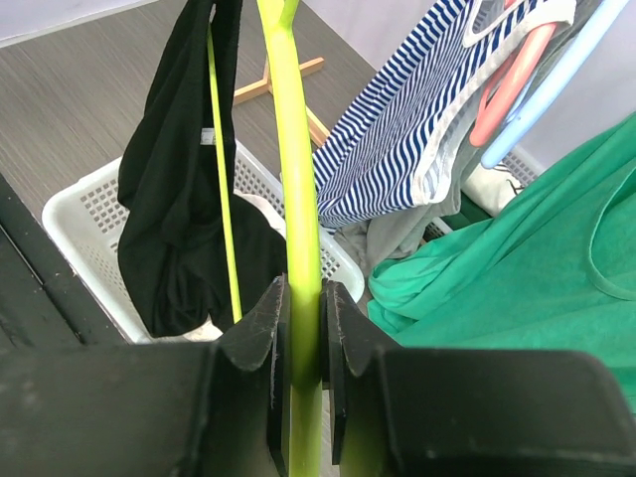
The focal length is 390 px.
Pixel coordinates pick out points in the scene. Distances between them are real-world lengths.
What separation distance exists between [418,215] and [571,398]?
41.9 cm

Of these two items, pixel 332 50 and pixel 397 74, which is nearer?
pixel 397 74

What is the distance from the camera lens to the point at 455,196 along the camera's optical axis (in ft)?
1.450

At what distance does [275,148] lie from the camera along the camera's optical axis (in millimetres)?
699

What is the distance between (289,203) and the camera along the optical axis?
0.429 feet

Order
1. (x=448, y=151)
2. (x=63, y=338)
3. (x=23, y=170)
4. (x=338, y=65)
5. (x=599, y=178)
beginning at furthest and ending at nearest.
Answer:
(x=338, y=65) → (x=23, y=170) → (x=63, y=338) → (x=599, y=178) → (x=448, y=151)

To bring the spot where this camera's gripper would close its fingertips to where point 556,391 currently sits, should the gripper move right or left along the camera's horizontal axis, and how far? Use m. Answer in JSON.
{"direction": "right", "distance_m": 0.022}

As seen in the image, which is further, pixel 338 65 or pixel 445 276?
pixel 338 65

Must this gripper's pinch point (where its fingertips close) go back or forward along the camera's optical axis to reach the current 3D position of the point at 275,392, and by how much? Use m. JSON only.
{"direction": "back", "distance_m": 0.083}

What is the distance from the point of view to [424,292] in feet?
1.805

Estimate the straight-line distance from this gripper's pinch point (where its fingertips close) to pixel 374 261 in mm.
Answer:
434

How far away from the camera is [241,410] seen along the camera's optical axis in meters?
0.052

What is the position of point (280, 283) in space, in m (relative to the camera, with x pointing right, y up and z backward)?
(-0.013, -0.015, -0.128)

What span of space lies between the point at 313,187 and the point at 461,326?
38.7 centimetres

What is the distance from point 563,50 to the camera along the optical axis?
0.212m

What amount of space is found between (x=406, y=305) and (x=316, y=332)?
1.522ft

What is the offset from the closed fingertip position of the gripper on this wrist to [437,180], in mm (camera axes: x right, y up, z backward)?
(99, 65, -168)

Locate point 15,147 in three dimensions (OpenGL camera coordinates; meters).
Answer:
(-0.464, 0.138, -0.587)

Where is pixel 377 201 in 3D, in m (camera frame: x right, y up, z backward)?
(0.057, 0.036, -0.383)

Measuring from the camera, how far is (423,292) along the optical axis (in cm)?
55.1

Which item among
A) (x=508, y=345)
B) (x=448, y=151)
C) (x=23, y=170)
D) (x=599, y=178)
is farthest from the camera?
(x=23, y=170)

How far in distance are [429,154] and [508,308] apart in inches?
8.56

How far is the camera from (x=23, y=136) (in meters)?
0.597

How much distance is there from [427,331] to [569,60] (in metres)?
0.369

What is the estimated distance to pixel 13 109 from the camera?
611 millimetres

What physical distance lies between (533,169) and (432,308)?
13.96 inches

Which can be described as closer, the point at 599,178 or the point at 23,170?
the point at 599,178
